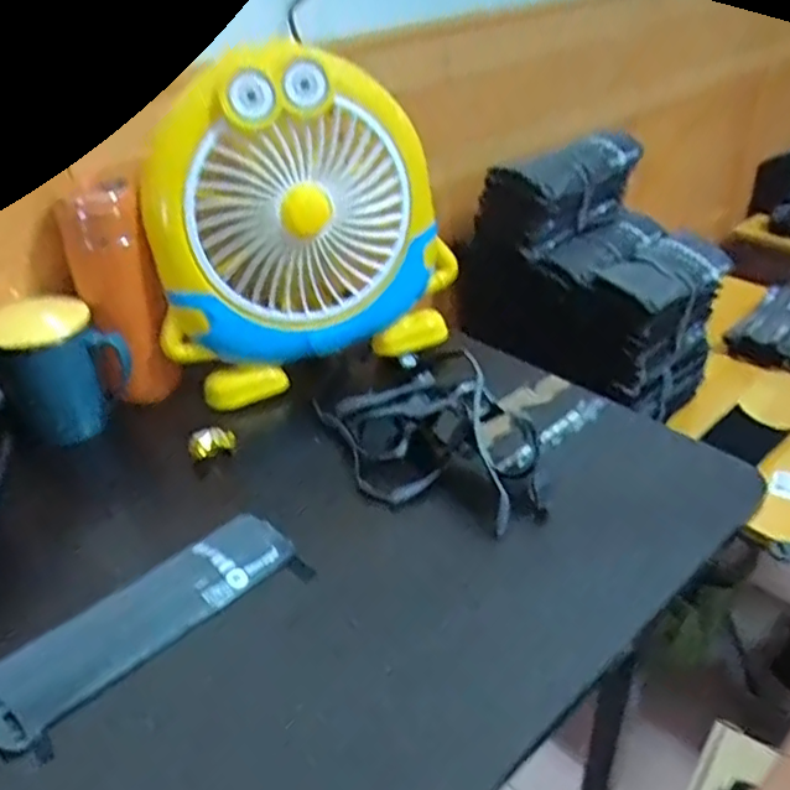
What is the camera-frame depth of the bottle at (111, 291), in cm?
63.6
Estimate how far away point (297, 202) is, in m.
0.603
